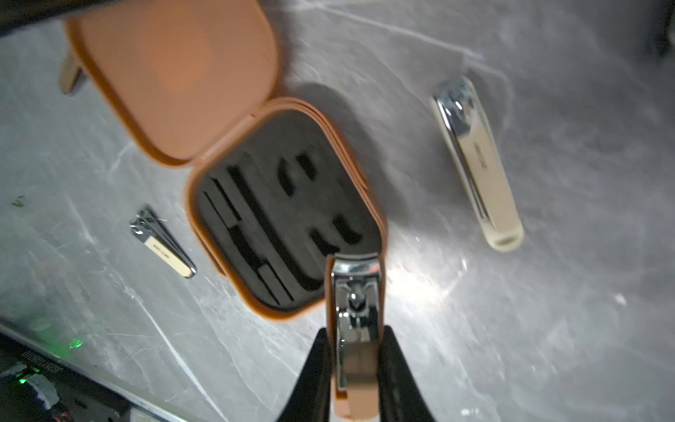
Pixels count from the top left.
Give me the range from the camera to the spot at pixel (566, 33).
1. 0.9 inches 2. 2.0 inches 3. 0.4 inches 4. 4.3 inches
4.
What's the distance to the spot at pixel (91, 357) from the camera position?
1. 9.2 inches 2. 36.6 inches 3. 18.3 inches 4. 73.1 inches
1.
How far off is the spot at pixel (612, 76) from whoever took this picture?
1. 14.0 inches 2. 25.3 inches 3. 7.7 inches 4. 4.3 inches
4.
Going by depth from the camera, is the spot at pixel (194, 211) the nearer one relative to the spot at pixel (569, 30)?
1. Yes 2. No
2.
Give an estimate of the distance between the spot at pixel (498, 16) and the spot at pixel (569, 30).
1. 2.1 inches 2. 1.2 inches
2.
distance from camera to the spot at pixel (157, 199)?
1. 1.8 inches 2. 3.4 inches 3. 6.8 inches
3.
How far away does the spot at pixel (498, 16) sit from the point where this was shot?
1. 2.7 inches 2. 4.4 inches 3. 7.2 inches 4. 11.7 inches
2.
